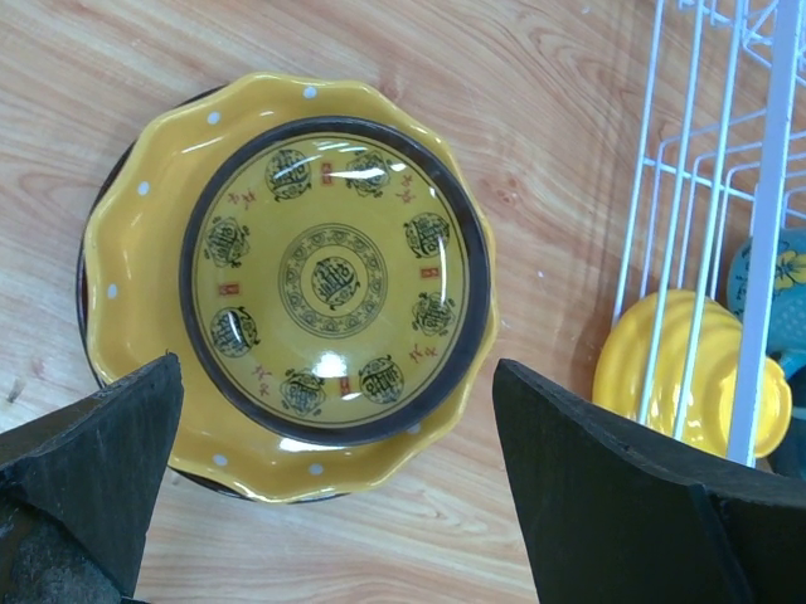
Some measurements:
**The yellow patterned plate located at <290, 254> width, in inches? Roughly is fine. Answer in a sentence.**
Edge to edge, the yellow patterned plate located at <290, 254> spans 7 in.

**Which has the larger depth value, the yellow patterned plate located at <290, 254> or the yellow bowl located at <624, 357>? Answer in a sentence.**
Of the yellow patterned plate located at <290, 254> and the yellow bowl located at <624, 357>, the one with the larger depth is the yellow bowl.

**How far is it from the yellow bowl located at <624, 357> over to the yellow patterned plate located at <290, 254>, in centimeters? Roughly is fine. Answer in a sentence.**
A straight line from the yellow bowl located at <624, 357> to the yellow patterned plate located at <290, 254> would be 20 cm long.

